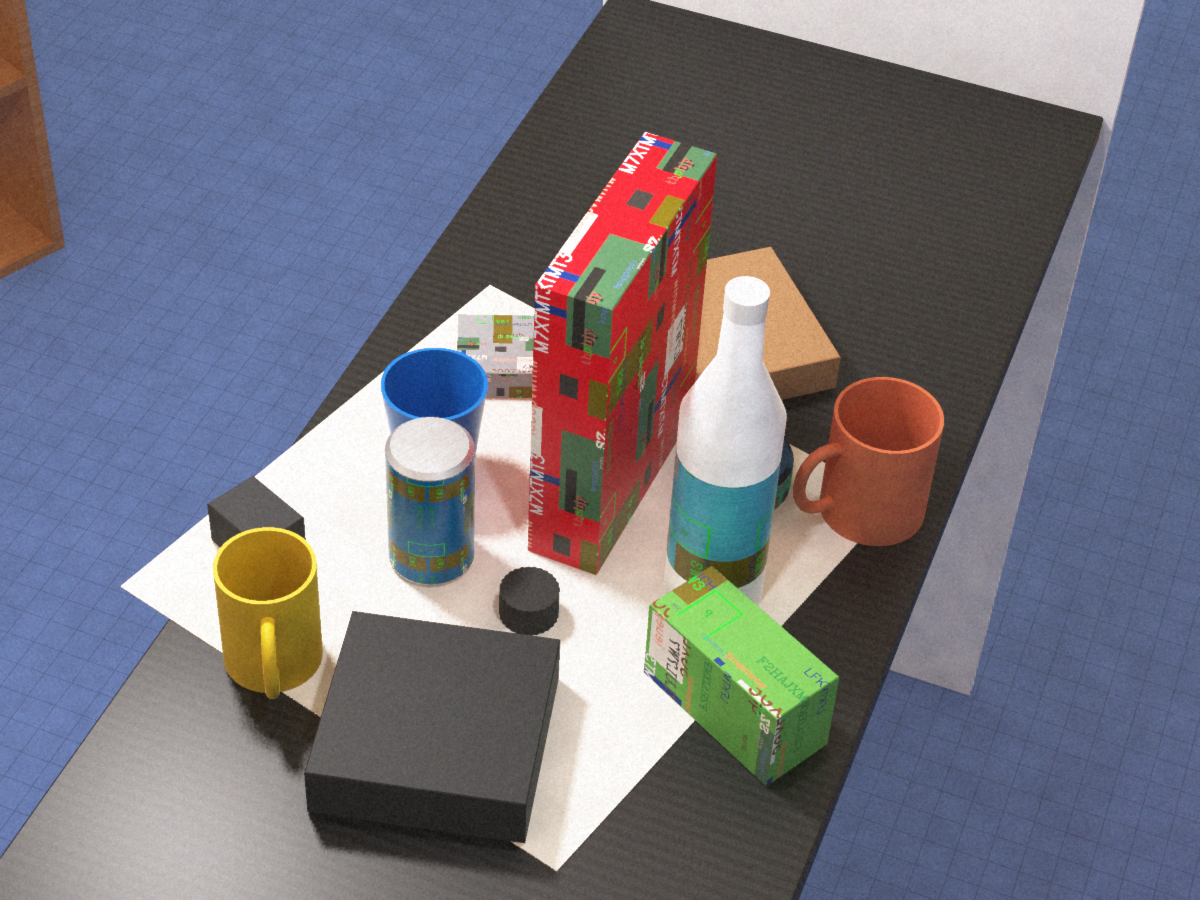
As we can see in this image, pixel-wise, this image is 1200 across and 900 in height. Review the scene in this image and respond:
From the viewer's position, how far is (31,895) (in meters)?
1.51

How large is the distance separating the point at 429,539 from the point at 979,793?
122.4 cm

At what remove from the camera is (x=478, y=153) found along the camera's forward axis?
139.08 inches

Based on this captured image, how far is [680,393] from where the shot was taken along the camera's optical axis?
1.80 metres

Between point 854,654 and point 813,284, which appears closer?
point 854,654

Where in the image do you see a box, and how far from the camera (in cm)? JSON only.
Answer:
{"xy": [617, 349], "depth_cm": 158.1}

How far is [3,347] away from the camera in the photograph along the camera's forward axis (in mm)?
3175

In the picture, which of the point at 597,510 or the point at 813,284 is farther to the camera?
the point at 813,284

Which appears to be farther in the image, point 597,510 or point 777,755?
point 597,510

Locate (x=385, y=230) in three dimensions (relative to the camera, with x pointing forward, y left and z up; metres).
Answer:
(3.391, 0.323, 0.330)

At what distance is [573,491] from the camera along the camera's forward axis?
1.68 meters

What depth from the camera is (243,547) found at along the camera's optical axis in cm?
162.2

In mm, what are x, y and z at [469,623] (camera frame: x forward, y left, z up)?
(1692, 98, -130)

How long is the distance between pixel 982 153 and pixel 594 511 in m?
0.66

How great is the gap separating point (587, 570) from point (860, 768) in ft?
3.53

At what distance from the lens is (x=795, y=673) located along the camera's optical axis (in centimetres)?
157.1

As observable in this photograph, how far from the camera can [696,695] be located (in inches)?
63.66

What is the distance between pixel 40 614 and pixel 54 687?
0.12 metres
